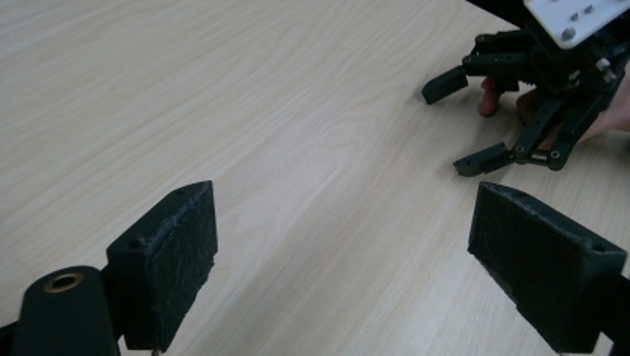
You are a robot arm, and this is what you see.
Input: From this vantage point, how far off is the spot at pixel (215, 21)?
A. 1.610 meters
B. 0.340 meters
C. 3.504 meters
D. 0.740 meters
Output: B
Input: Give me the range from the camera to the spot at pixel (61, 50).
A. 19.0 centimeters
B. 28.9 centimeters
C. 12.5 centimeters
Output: B
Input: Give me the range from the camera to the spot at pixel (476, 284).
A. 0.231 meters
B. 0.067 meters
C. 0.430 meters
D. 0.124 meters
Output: A
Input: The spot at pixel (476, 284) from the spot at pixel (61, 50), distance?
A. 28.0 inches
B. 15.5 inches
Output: B
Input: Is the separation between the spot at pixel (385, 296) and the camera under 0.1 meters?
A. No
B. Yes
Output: A
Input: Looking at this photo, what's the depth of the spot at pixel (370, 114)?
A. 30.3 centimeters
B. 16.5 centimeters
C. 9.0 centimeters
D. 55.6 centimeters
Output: A
